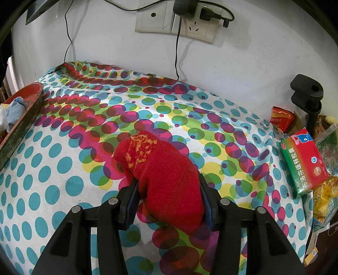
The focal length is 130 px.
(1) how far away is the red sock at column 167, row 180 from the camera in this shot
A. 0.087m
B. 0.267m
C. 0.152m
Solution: A.
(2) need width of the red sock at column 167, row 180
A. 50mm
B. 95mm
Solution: A.
